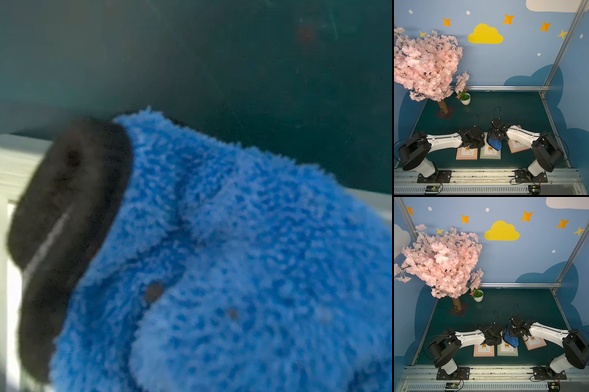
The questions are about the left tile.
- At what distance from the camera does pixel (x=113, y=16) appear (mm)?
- 128 mm.
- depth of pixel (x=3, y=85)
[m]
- 0.146 m.
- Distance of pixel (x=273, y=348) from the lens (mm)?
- 60 mm.
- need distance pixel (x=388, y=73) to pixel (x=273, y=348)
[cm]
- 8.3 cm.
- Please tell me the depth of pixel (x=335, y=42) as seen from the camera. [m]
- 0.107 m.
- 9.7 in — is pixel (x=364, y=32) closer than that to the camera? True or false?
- True.
